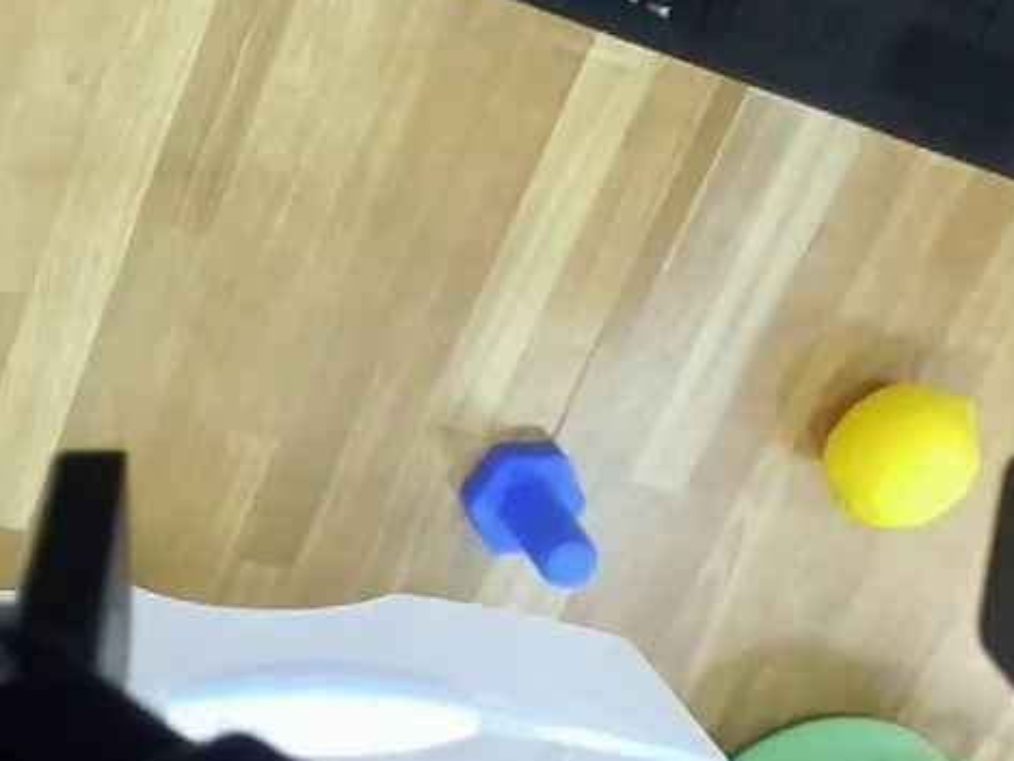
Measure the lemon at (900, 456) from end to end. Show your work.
Real span ≈ 5.7 cm
Edges: (900, 383), (900, 528)
Span in pixels = 528 − 383 = 145 px
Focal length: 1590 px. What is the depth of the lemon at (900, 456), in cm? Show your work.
Depth = focal length × real span / span in pixels = 1590 × 5.7 / 145 = 62.5 cm
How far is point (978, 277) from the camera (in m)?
0.644
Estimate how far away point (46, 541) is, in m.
0.134
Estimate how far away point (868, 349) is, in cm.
64.7
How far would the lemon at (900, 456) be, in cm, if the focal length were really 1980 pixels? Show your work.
Depth = focal length × real span / span in pixels = 1980 × 5.7 / 145 = 77.8 cm
